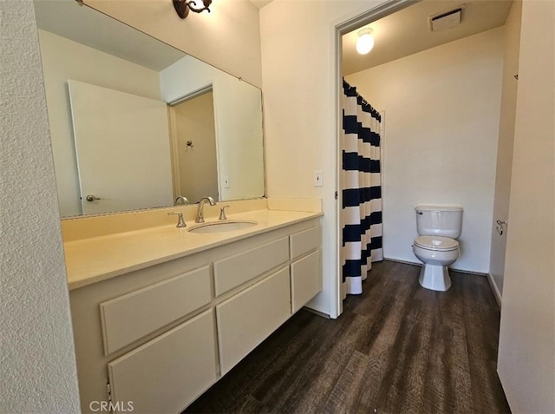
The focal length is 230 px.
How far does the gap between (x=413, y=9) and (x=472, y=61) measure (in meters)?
0.88

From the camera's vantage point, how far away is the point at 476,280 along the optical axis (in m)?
2.25

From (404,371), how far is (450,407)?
222 millimetres

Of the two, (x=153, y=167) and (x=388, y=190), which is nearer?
(x=153, y=167)

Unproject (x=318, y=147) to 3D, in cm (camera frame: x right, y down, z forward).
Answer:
(29, -42, 166)

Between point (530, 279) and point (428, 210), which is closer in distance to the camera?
point (530, 279)

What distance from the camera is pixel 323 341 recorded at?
149 cm

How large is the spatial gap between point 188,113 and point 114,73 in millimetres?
416

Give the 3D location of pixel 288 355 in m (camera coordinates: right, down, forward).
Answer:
(0.06, 0.87, 1.38)

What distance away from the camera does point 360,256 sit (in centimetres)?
200

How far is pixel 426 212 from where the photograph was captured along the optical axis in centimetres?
240

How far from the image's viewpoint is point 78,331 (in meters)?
0.62

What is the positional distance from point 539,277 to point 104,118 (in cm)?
188

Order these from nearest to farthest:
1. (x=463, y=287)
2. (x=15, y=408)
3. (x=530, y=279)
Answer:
(x=15, y=408), (x=530, y=279), (x=463, y=287)

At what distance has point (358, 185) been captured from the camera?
79.6 inches

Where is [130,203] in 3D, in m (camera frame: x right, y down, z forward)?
(-0.76, -0.02, 1.21)

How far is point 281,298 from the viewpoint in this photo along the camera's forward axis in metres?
1.35

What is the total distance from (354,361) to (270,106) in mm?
1852

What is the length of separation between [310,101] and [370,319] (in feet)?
5.34

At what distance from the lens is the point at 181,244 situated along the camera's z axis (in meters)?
0.94

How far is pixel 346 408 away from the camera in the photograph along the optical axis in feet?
3.43

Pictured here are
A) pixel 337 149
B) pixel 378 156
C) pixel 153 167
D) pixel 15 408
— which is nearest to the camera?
pixel 15 408

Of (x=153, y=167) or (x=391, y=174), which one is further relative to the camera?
(x=391, y=174)
